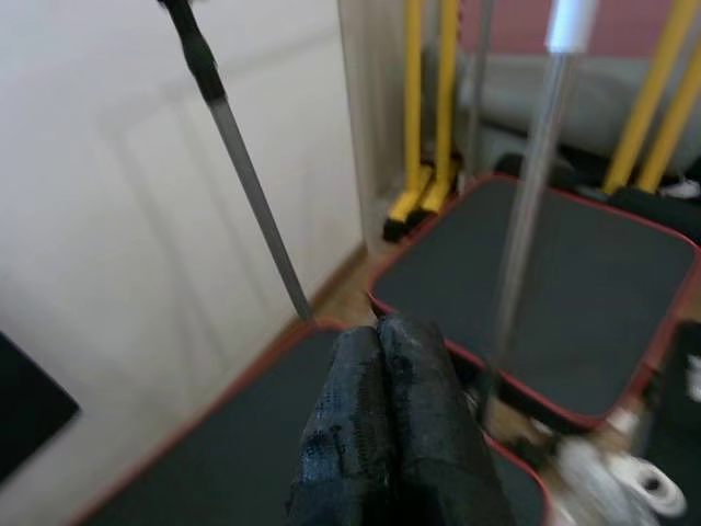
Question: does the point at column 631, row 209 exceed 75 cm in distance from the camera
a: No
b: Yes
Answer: a: No

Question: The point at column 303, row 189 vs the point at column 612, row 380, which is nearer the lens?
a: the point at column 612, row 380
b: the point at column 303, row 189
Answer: a: the point at column 612, row 380

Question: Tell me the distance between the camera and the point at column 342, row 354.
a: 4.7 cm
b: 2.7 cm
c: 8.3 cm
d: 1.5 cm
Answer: c: 8.3 cm

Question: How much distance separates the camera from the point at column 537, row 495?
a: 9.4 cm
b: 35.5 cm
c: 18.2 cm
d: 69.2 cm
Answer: b: 35.5 cm

